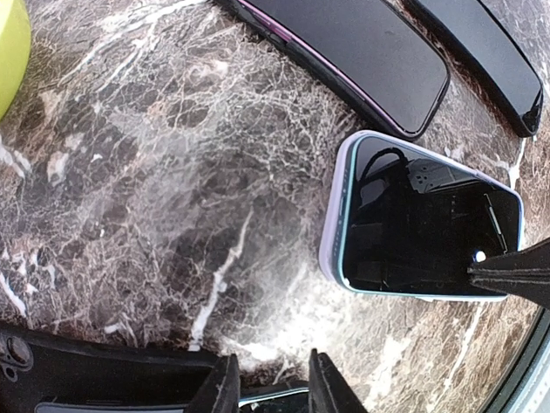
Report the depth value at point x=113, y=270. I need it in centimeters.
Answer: 12.2
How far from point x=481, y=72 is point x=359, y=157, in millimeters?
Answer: 132
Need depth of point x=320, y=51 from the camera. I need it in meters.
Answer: 0.130
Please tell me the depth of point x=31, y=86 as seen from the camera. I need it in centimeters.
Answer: 11.4
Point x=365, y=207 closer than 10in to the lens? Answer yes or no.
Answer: yes
